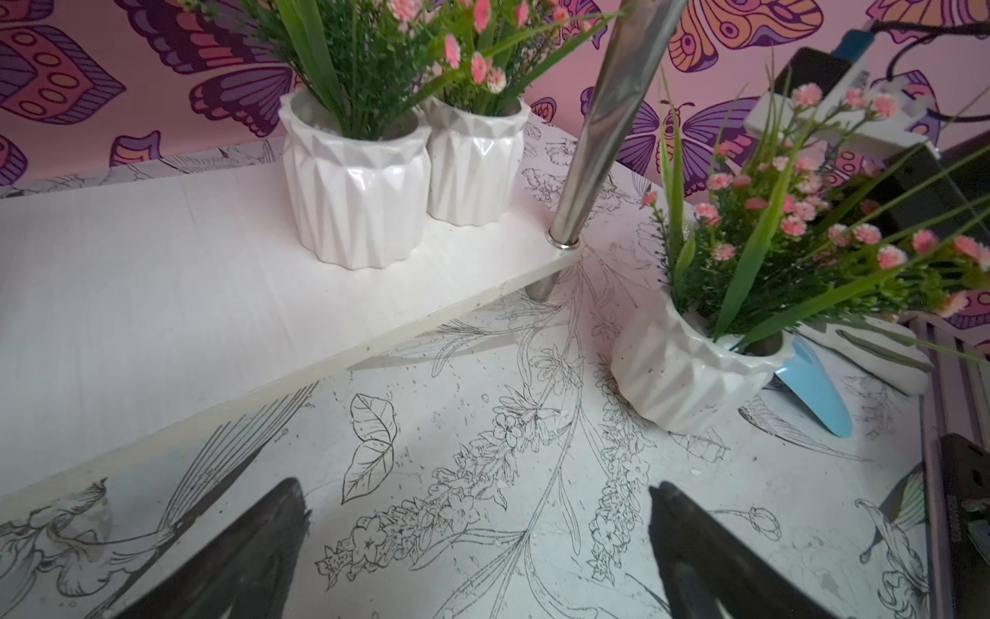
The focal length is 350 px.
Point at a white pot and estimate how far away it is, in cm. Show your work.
Pixel: (359, 185)
Endpoints: (287, 179), (429, 175)
Span in the image = √((429 - 287)² + (179 - 175)²) = 142 px
True span ≈ 8.2 cm
Depth = focal length × true span / span in the image = 350 × 8.2 / 142 = 20.2 cm
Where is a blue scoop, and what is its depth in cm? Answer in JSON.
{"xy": [802, 375], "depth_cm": 31.4}
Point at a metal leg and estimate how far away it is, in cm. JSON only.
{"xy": [644, 29], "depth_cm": 19.9}
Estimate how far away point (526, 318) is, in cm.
32.3
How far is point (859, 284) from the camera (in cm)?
17.0
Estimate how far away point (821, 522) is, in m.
0.25
